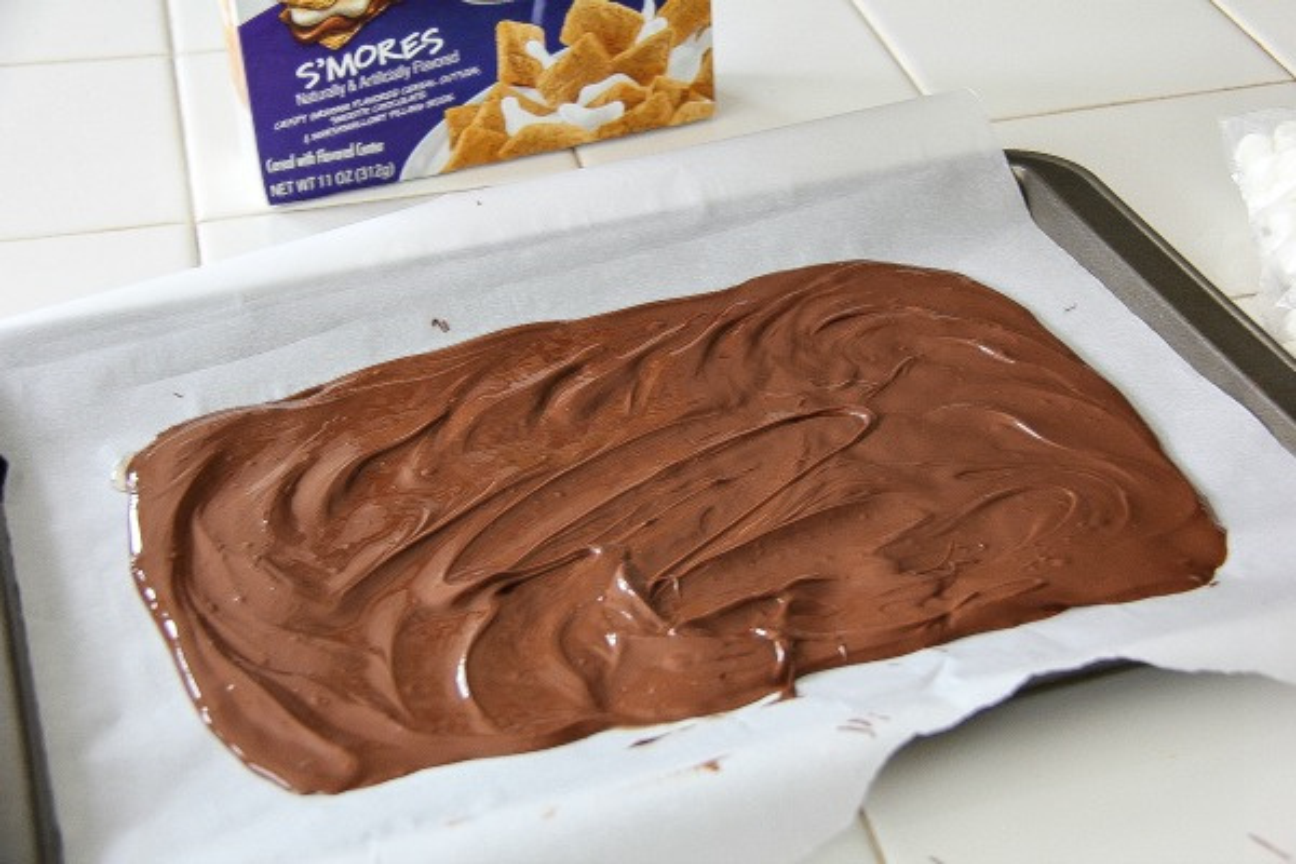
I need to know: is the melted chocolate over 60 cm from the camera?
Yes.
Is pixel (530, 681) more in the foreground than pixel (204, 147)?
Yes.
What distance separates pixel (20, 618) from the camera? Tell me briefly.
Estimated at 82.8 cm.
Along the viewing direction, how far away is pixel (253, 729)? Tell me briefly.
79.1 cm, roughly.
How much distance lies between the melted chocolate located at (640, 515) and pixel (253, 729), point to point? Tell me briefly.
That's roughly 14.6 cm.
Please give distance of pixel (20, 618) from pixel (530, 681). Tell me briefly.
approx 15.9 cm
